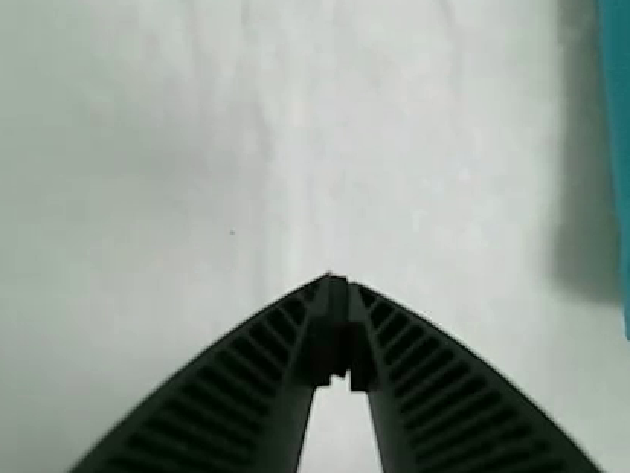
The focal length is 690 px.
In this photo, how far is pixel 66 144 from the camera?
207 millimetres

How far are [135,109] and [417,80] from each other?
8.1 cm

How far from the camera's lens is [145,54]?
0.197m

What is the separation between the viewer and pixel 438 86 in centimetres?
17.9

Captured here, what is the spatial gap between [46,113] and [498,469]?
0.558 ft

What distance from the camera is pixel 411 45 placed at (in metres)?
0.179

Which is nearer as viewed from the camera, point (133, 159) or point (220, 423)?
point (220, 423)

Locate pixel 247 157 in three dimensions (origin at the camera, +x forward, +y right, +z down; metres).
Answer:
(0.194, -0.019, -0.022)

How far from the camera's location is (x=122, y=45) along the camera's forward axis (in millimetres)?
198

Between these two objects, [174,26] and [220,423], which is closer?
[220,423]

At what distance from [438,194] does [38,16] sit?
125mm

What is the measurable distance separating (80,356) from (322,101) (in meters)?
0.105

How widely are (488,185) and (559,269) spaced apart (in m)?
0.029

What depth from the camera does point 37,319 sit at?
0.217 m

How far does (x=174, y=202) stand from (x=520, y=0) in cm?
11.0

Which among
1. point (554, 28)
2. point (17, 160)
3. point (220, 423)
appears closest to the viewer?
point (220, 423)

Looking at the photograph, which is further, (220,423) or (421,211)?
(421,211)

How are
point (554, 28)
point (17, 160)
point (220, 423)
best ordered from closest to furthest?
point (220, 423) → point (554, 28) → point (17, 160)

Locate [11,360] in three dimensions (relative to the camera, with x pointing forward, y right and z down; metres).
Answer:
(0.221, -0.091, 0.037)

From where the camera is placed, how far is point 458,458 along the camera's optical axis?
8.7 centimetres

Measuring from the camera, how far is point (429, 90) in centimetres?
18.0

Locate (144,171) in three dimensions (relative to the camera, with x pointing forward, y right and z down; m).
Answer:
(0.202, -0.049, -0.019)

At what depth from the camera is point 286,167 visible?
0.192m
